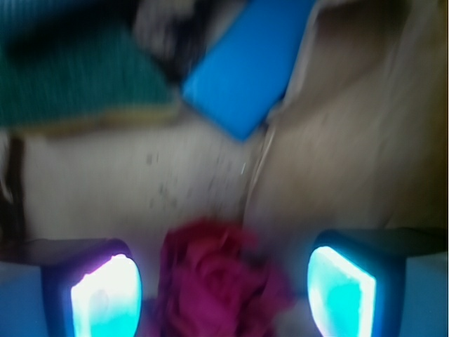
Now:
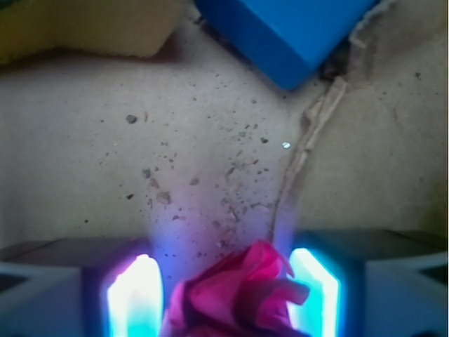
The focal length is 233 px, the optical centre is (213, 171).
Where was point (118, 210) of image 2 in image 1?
[146, 217]
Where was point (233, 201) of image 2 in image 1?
[214, 206]
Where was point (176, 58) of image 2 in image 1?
[172, 124]
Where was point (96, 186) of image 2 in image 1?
[132, 204]
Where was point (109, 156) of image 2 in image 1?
[138, 186]
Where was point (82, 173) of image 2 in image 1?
[123, 197]
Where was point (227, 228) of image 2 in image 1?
[211, 222]
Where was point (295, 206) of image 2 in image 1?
[250, 206]
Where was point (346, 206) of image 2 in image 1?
[281, 204]
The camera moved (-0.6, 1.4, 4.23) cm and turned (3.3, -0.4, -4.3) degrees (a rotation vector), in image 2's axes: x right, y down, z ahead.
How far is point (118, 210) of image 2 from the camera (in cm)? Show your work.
Same point in image 1: (146, 217)
Lens distortion: small
Without the rotation = (146, 217) rotated by (-3.3, 0.4, 4.3) degrees = (143, 226)
Parallax in x = 143 - 118 = 25 px
Pixels from centre = 143 - 213 = -70 px
Depth = (focal length * move right - pixels from centre * move ahead) / parallax = (233 * (-0.6) - (-70) * 4.23) / 25 = (-139.8 - (-296.1)) / 25 = 156.3 / 25 = 6.3 cm
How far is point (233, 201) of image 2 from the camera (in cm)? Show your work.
Same point in image 1: (214, 206)
Lens distortion: small
Without the rotation = (214, 206) rotated by (-3.3, 0.4, 4.3) degrees = (212, 220)
Parallax in x = 212 - 233 = -21 px
Pixels from centre = 212 - 213 = -1 px
Depth = (focal length * move right - pixels from centre * move ahead) / parallax = (233 * (-0.6) - (-1) * 4.23) / (-21) = (-139.8 - (-4.23)) / (-21) = -135.57 / (-21) = 6.5 cm
